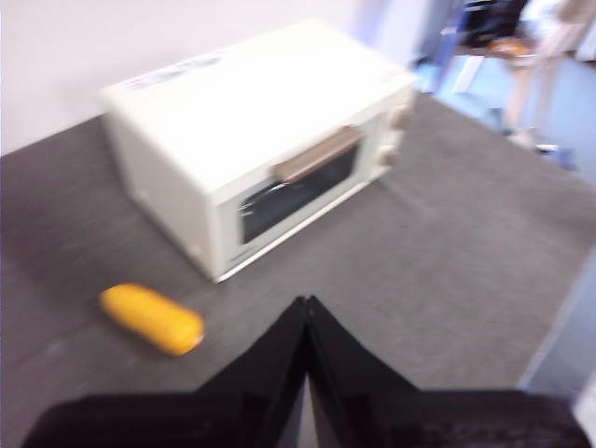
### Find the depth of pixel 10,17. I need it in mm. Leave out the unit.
571

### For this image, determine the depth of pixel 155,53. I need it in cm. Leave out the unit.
77.6

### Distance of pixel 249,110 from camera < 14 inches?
nope

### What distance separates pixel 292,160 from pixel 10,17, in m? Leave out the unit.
0.444

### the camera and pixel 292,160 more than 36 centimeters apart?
yep

